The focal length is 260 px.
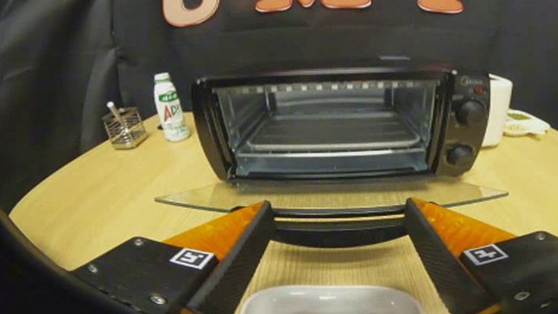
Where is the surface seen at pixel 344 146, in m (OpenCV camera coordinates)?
(0.085, -0.015, 0.333)

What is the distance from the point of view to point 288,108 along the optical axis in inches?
20.49

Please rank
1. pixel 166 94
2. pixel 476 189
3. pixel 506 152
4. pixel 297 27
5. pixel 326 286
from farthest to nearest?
pixel 297 27, pixel 166 94, pixel 506 152, pixel 476 189, pixel 326 286

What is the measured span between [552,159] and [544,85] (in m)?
0.701

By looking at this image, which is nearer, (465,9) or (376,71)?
(376,71)

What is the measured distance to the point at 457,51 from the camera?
2.185 ft

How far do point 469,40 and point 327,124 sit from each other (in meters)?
0.720

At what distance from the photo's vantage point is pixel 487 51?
0.621 m

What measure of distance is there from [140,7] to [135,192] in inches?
40.31

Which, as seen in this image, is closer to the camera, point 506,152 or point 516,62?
point 506,152

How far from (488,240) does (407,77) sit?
22.6cm

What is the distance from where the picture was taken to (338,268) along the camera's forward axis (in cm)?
23.4

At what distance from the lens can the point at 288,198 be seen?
35.6cm

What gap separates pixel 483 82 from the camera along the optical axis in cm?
21.3

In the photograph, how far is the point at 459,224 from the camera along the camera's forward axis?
10.2 cm

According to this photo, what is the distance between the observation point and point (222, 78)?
0.291 metres

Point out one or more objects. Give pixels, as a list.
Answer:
- wooden table [103, 202]

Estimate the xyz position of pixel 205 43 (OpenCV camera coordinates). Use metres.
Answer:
(-0.312, -0.487, 0.896)
